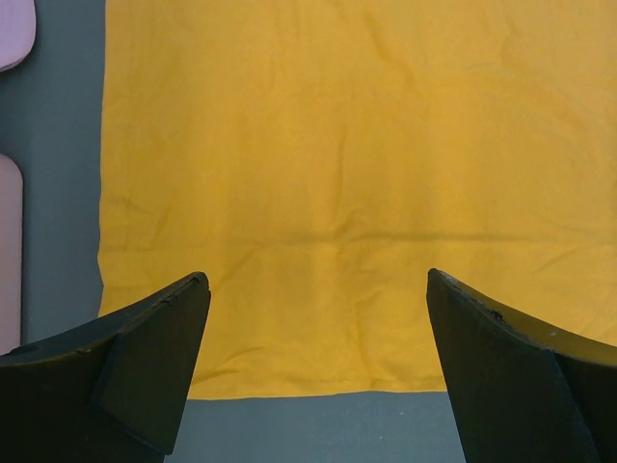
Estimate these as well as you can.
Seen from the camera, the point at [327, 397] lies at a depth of 27.3 cm.
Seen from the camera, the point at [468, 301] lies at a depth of 10.8 cm.
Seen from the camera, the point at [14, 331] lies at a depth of 27.4 cm.
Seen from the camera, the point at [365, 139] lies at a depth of 28.2 cm.
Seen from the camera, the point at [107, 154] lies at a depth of 29.0 cm.
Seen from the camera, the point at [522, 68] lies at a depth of 28.1 cm.
